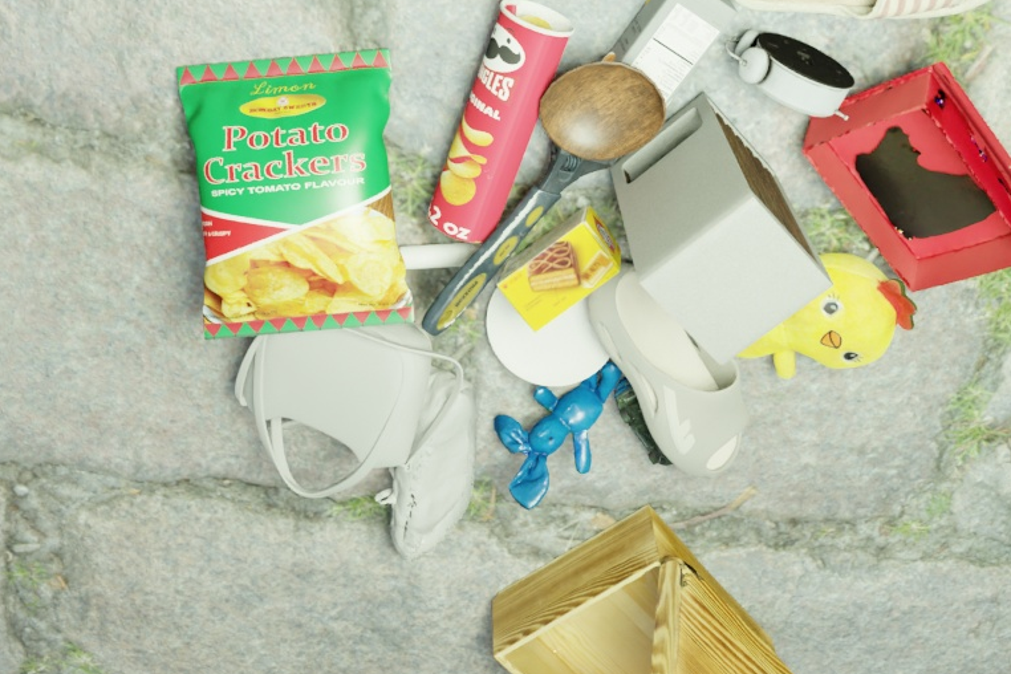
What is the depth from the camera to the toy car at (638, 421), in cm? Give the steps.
Opposite edges: (621, 379), (666, 465)
Real size across the view ~ 10.4 cm
Apparent size = sqrt((666 - 621)**2 + (465 - 379)**2) = 97 px
Focal length ~ 1220 px
Distance from the camera = focal length * real size / apparent size = 1220 * 10.4 / 97 = 130.8 cm
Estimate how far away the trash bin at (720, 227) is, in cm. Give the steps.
Opposite edges: (643, 147), (785, 319)
Real size across the view ~ 19.9 cm
Apparent size = sqrt((785 - 643)**2 + (319 - 147)**2) = 223 px
Distance from the camera = focal length * real size / apparent size = 1220 * 19.9 / 223 = 108.9 cm
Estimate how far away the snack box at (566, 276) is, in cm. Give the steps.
Opposite edges: (512, 305), (610, 232)
Real size across the view ~ 11.8 cm
Apparent size = sqrt((610 - 512)**2 + (305 - 232)**2) = 122 px
Distance from the camera = focal length * real size / apparent size = 1220 * 11.8 / 122 = 118.0 cm
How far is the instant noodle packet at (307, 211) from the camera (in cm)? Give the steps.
Opposite edges: (282, 57), (307, 330)
Real size across the view ~ 25.2 cm
Apparent size = sqrt((307 - 282)**2 + (330 - 57)**2) = 274 px
Distance from the camera = focal length * real size / apparent size = 1220 * 25.2 / 274 = 112.2 cm
